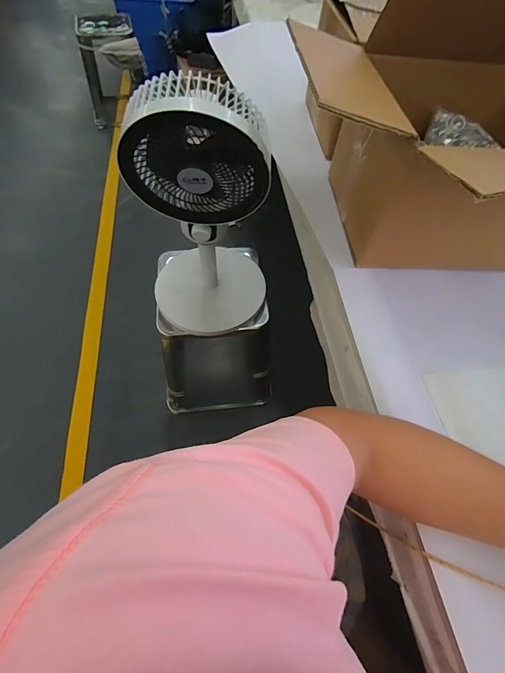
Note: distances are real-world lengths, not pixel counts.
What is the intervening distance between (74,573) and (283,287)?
5.446 feet

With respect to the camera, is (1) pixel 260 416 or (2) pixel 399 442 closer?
(2) pixel 399 442

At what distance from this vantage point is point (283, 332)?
1.730 meters

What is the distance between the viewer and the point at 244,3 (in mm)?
1157

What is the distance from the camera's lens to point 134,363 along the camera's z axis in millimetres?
1320

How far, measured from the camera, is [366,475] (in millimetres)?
320

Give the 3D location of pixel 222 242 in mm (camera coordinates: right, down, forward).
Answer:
(-144, -453, 1651)

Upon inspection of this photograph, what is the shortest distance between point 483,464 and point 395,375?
0.141 metres

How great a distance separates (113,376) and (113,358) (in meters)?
0.066

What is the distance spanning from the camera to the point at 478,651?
0.296 metres

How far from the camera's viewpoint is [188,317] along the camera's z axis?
0.832 metres

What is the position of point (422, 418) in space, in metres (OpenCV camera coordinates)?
(0.203, 0.098, 0.409)

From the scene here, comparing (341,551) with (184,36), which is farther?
(184,36)

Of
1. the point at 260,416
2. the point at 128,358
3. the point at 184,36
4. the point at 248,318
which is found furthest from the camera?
the point at 184,36

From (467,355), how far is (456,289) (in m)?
0.115

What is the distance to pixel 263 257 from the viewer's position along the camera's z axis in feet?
5.502

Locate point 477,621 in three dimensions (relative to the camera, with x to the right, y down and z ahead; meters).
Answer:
(0.201, 0.254, 0.305)

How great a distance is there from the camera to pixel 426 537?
0.344m

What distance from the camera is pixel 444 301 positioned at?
1.647ft

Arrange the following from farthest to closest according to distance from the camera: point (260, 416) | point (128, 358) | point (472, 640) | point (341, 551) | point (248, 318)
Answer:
1. point (128, 358)
2. point (260, 416)
3. point (248, 318)
4. point (341, 551)
5. point (472, 640)

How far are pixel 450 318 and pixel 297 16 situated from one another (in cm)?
120.3

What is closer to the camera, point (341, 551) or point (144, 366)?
point (341, 551)

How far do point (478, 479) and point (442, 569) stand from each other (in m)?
0.099
